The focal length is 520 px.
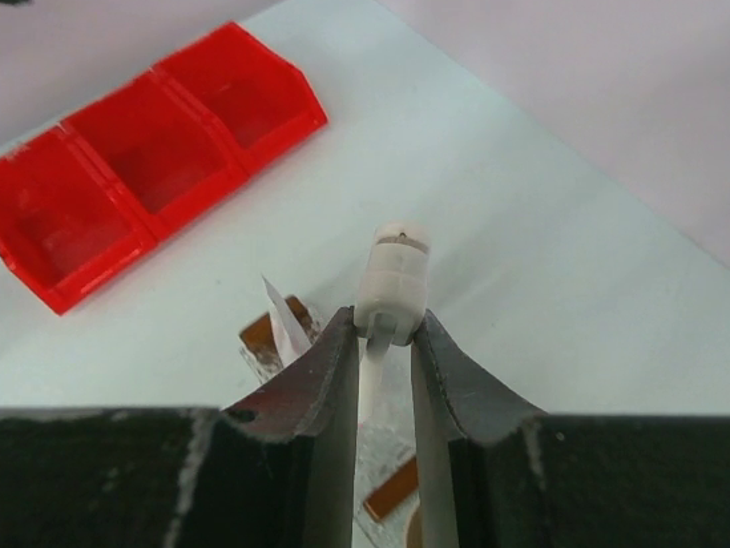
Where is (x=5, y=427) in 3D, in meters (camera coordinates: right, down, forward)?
(-0.024, 0.010, 0.036)

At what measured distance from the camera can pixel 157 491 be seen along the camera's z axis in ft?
0.108

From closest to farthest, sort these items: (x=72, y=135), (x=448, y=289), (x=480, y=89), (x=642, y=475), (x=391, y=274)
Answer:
(x=642, y=475), (x=391, y=274), (x=448, y=289), (x=72, y=135), (x=480, y=89)

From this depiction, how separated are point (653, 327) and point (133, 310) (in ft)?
1.754

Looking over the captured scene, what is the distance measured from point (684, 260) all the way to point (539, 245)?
0.153 m

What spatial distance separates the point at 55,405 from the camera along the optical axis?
520mm

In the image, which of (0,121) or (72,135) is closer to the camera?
(72,135)

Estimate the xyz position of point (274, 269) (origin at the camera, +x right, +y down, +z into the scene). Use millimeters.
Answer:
(-97, -5, 570)

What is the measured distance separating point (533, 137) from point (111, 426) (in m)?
0.653

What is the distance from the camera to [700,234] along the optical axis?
531mm

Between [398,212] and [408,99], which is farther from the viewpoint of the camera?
[408,99]

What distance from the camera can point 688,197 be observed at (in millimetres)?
516

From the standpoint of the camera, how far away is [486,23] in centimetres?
60.9

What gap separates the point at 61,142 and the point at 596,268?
596 millimetres

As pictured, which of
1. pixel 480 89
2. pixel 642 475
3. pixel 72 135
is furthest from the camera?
pixel 480 89

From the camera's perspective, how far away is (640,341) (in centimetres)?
49.7

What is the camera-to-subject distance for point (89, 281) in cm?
54.0

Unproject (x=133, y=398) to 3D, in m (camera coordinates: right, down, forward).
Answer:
(-0.225, 0.121, 0.517)

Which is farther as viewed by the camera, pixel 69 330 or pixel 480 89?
pixel 480 89

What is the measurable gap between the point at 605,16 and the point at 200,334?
1.657 ft

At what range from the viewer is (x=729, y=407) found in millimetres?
462

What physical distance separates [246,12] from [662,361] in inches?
29.87

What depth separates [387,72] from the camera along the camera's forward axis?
0.694 meters
